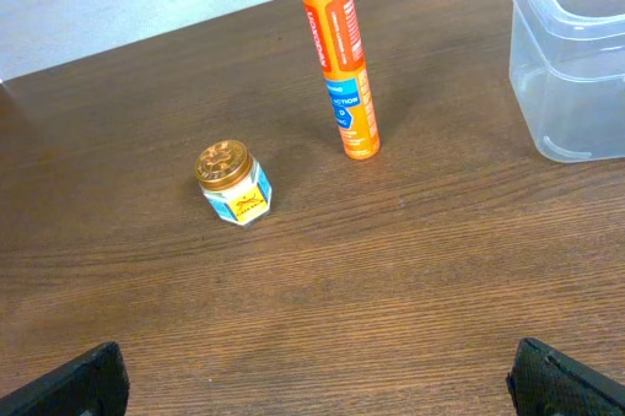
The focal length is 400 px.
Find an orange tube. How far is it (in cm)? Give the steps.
Location: (341, 80)
Edge pixels: (325, 82), (366, 71)
Size in the image = sqrt((366 - 325)^2 + (82 - 71)^2) = 42 px
Actual size ≈ 2.7 cm
Distance from the camera = focal length * actual size / size in the image = 400 * 2.7 / 42 = 25.7 cm
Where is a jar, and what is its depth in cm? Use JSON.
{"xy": [231, 182], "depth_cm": 26.3}
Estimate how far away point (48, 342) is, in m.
0.27
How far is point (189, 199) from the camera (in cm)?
33.0
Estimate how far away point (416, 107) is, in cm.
32.8
